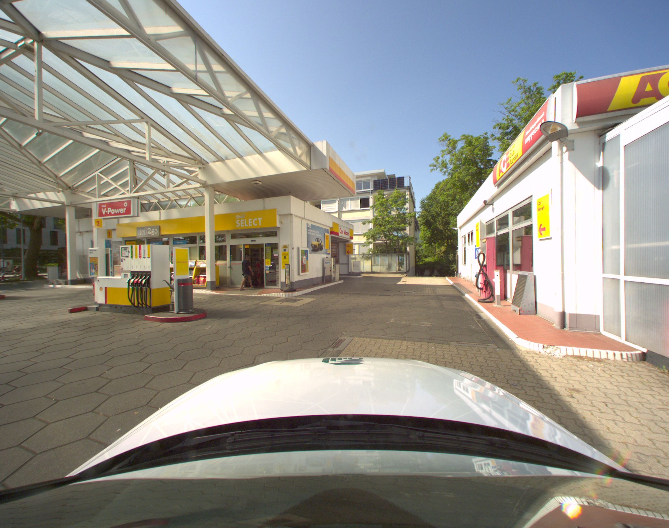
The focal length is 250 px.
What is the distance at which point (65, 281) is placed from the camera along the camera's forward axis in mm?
15529

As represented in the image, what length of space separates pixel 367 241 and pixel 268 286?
60.7ft

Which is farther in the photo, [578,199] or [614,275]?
[578,199]

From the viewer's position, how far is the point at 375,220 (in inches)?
1006

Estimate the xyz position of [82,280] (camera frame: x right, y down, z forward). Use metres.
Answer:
(-16.68, 1.17, 16.29)

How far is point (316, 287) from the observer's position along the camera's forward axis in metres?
12.3

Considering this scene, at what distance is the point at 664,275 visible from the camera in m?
3.23

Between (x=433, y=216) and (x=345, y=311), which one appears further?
(x=433, y=216)

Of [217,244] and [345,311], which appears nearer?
[345,311]

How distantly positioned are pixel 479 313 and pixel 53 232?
293 ft

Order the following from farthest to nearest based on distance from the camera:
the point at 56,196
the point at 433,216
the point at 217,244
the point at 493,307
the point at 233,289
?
the point at 433,216
the point at 56,196
the point at 217,244
the point at 233,289
the point at 493,307

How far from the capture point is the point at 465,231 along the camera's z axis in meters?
15.8

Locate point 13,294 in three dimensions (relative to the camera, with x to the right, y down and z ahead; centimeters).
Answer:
(-1634, 156, 1257)

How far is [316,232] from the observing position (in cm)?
1433

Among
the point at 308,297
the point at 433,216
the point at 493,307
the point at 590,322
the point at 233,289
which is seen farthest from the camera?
the point at 433,216

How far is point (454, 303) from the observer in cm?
791

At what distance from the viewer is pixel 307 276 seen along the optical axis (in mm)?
13233

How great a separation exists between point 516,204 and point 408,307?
13.6ft

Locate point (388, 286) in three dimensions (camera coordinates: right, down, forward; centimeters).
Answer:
(274, 131, 1399)

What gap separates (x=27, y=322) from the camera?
629cm

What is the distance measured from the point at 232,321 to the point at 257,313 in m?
0.99

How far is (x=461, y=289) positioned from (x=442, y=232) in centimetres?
2673

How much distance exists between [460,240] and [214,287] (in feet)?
52.4
